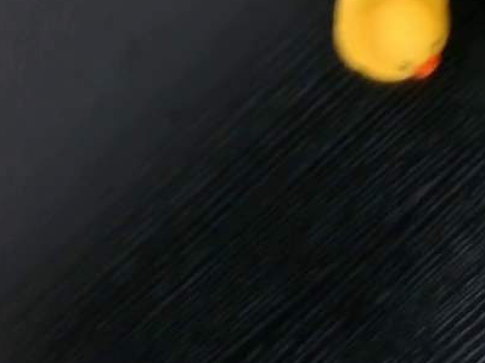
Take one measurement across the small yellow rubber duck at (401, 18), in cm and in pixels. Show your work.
Actual size ≈ 4.8 cm
Endpoints: (334, 18), (449, 18)
Apparent size = 449 − 334 = 115 px
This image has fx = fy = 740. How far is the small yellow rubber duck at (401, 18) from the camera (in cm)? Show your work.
Distance from the camera = focal length × actual size / apparent size = 740 × 4.8 / 115 = 30.9 cm
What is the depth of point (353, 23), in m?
0.307
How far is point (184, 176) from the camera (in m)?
0.339
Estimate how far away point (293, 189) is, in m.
0.334
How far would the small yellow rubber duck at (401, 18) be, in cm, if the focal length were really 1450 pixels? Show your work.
Distance from the camera = focal length × actual size / apparent size = 1450 × 4.8 / 115 = 60.5 cm
